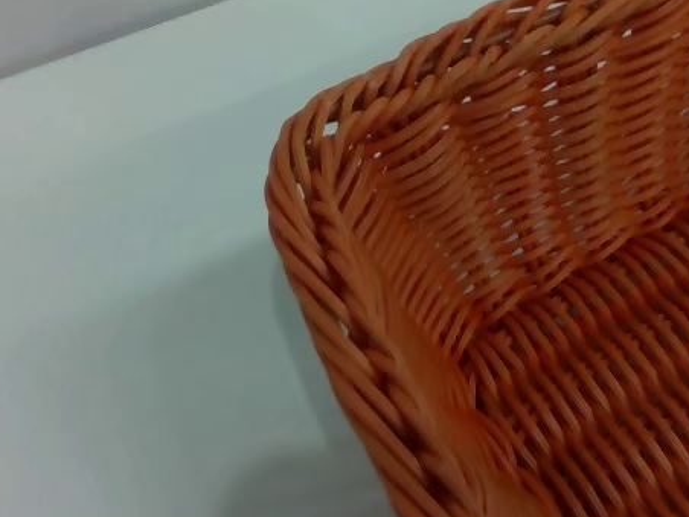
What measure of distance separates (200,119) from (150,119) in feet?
0.068

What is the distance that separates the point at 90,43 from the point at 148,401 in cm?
17.0

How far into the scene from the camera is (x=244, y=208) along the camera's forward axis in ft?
1.151

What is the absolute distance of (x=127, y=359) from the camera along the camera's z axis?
0.321 meters

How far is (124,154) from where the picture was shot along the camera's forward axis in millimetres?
371

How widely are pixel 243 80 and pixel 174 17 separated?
0.048 metres

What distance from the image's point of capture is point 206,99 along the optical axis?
0.382 meters

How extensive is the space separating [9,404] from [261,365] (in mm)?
86

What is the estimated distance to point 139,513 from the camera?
0.952 feet

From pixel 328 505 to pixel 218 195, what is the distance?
0.426 ft

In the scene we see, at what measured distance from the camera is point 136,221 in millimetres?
353

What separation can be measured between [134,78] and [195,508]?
0.189m

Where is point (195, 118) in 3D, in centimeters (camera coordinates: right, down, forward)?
(-6.0, -5.6, 37.7)

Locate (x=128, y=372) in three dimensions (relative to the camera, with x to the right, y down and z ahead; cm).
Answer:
(-7.4, 3.9, 31.8)

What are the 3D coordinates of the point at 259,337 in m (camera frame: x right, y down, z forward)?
(-0.029, 0.027, 0.320)

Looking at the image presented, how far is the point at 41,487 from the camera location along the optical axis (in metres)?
0.298

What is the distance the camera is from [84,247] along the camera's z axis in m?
0.348

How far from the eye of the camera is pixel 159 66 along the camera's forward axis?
0.394 meters
